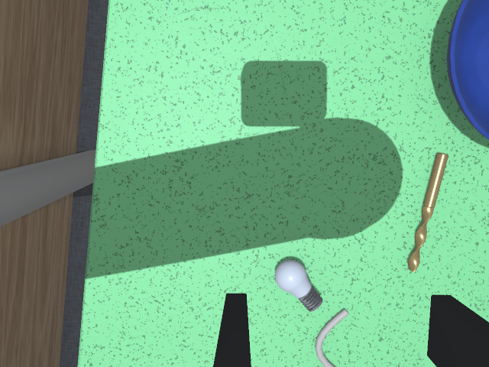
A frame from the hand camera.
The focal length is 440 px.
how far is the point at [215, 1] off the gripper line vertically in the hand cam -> 6.4 in up
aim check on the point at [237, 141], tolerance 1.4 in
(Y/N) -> N
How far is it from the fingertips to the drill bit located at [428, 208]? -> around 11.4 in
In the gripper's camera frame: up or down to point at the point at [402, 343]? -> down
